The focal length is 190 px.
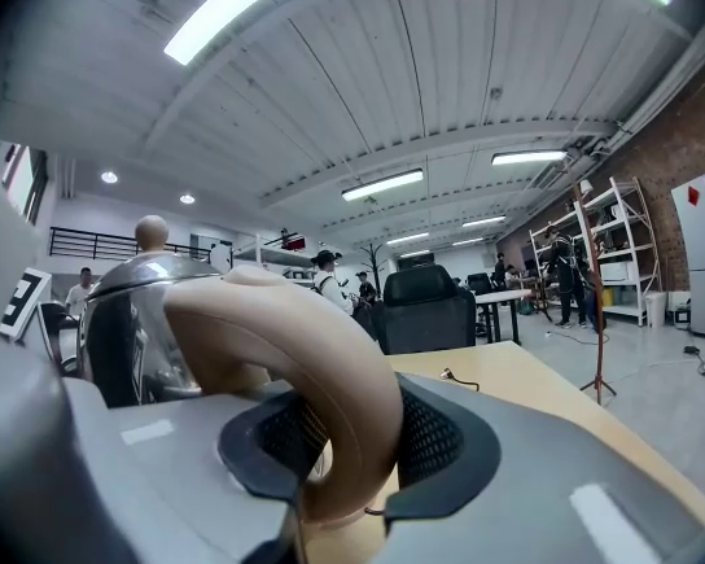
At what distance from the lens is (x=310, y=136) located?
55.18 inches

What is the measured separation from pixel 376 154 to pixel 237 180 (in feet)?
4.685

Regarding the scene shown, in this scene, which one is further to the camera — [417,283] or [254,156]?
[254,156]

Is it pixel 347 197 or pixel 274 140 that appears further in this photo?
pixel 347 197

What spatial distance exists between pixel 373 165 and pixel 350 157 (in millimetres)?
256

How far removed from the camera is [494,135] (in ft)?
4.106

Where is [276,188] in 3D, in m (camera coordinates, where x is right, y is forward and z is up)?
(-0.874, 2.065, 1.066)

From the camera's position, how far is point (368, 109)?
1184 millimetres

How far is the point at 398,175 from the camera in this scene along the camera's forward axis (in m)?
1.736

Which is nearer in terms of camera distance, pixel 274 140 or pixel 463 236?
pixel 274 140

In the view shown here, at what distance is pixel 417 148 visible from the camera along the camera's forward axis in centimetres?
152.2

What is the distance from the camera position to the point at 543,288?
2.539 m

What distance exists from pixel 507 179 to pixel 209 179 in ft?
12.307

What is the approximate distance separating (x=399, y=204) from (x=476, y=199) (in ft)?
3.920

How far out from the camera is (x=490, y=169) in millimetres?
1976

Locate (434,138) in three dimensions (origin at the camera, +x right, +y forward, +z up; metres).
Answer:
(0.729, 1.458, 1.310)

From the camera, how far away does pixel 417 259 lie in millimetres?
3734

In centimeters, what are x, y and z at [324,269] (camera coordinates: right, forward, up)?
(-21.7, 151.7, 10.1)

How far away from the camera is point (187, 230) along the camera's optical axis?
4833 mm

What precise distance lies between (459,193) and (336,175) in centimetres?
196.2

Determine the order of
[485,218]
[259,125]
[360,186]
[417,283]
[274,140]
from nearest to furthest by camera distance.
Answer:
[417,283], [259,125], [274,140], [360,186], [485,218]

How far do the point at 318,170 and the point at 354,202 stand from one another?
2.980ft

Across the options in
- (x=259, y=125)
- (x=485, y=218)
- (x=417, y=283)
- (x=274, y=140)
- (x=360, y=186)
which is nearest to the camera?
(x=417, y=283)
